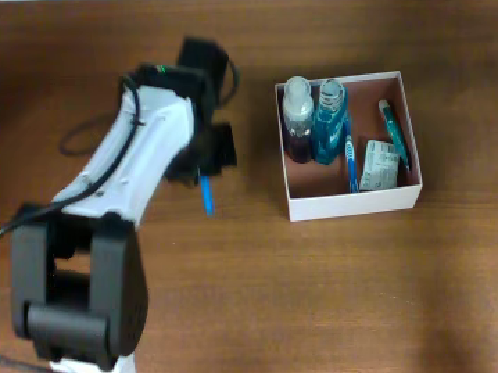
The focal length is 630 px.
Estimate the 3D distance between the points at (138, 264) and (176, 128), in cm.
15.8
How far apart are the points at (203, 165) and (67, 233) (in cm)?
29.7
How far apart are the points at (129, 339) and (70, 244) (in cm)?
9.3
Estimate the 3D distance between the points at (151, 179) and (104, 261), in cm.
11.3
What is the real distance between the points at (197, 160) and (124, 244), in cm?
30.9
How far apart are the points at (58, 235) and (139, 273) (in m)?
0.074
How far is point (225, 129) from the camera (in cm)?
83.2
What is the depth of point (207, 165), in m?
0.809
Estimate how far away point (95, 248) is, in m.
0.483
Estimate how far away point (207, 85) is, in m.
0.660
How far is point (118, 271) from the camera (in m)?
0.485
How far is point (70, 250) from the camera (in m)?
0.534
